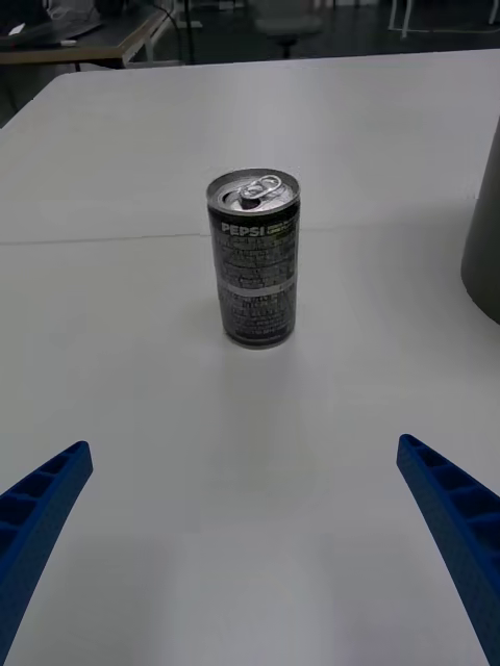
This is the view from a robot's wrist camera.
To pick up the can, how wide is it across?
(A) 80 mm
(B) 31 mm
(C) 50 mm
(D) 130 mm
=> C
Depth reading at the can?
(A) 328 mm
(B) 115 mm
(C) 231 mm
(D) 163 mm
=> C
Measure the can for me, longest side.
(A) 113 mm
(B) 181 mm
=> A
